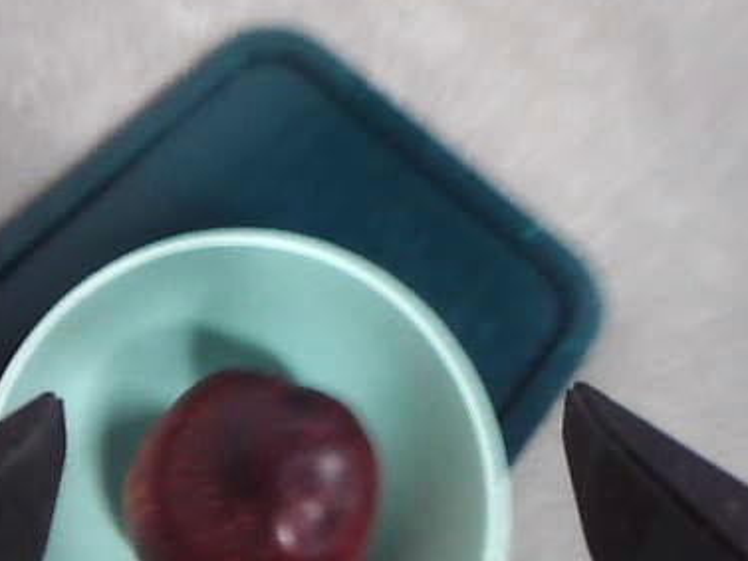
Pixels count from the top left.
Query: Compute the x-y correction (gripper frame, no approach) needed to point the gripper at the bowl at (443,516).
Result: 3.1 cm to the right and 8.5 cm down
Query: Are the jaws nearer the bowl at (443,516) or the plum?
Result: the plum
